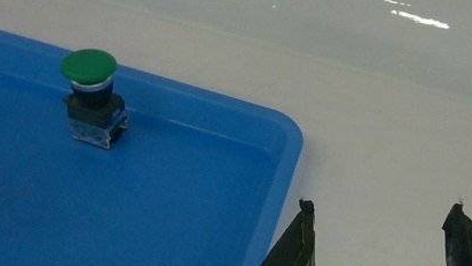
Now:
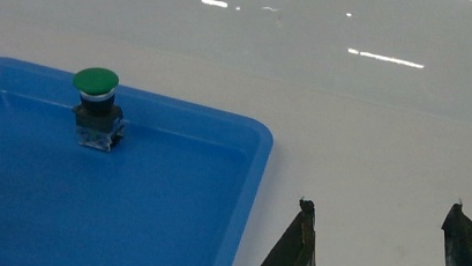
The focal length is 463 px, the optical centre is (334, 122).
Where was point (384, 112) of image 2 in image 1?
[434, 101]
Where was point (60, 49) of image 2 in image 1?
[61, 16]
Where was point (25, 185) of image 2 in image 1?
[6, 191]
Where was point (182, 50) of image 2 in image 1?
[202, 19]
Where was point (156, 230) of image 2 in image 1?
[159, 254]
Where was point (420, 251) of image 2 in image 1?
out of view
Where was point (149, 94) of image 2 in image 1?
[158, 77]
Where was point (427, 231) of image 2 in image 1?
out of view
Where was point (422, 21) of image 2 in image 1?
out of view
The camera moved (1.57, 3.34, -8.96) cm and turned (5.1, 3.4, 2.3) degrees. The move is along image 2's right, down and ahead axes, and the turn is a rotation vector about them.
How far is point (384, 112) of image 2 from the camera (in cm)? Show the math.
Match in image 1: (434, 101)
Lens distortion: small
With the camera's turn undone = (434, 101) rotated by (-5.1, -3.4, -2.3) degrees = (405, 139)
Parallax in y = 139 - 112 = 27 px
Pixels from centre = 139 - 122 = 17 px
Depth = (focal length * move down - pixels from centre * move ahead) / parallax = (463 * 3.34 - 17 * (-8.96)) / 27 = (1546.42 - (-152.32)) / 27 = 1698.74 / 27 = 62.9 cm
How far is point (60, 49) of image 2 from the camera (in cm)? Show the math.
Match in image 1: (61, 16)
Lens distortion: small
With the camera's turn undone = (61, 16) rotated by (-5.1, -3.4, -2.3) degrees = (24, 67)
Parallax in x = 24 - 60 = -36 px
Pixels from centre = 24 - 334 = -310 px
Depth = (focal length * move right - pixels from centre * move ahead) / parallax = (463 * 1.57 - (-310) * (-8.96)) / (-36) = (726.91 - 2777.6) / (-36) = -2050.69 / (-36) = 57.0 cm
